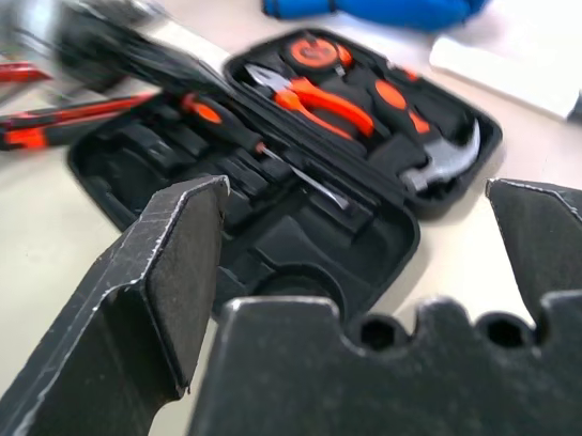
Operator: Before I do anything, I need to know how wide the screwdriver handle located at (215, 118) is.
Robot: 2.2 cm
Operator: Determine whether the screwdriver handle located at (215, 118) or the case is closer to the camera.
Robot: the case
